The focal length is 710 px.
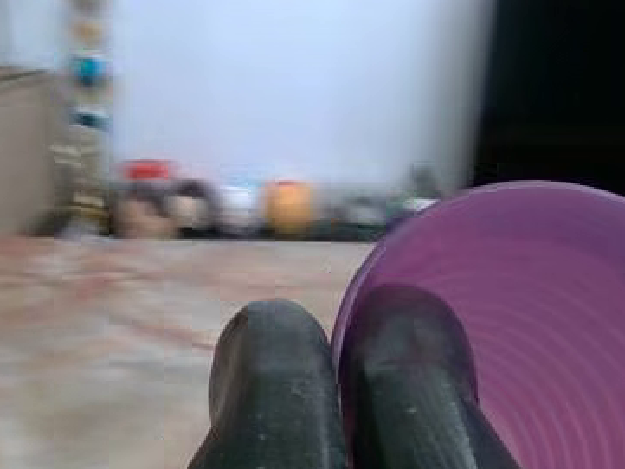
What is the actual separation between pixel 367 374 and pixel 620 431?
2.68 inches

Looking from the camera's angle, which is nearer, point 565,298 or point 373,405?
point 373,405

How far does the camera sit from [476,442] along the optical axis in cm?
6.5

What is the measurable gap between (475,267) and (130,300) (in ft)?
2.015

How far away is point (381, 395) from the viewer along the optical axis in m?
0.073

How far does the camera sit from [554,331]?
12.6cm

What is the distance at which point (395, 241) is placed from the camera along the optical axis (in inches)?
4.26

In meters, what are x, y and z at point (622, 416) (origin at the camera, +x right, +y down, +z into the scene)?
(0.055, 0.032, 0.123)

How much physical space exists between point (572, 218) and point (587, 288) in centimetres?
1.6

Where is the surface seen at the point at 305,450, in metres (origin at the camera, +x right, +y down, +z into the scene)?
(-0.001, 0.020, 0.063)

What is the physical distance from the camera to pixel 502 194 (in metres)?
0.111

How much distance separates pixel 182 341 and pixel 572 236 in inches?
20.06

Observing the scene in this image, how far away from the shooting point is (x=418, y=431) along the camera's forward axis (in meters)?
0.066

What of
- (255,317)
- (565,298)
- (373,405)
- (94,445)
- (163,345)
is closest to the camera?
(373,405)

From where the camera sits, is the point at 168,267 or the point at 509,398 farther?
the point at 168,267

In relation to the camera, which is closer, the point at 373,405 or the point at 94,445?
the point at 373,405

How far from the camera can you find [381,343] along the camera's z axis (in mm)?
87

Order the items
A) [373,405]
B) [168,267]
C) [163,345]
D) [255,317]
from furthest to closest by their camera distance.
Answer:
[168,267], [163,345], [255,317], [373,405]

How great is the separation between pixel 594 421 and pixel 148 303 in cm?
59.8

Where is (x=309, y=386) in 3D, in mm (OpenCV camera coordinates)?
(0, 16, 74)

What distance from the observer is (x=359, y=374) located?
0.264 feet

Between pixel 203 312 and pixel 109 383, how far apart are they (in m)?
0.163

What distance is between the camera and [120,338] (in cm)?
59.1
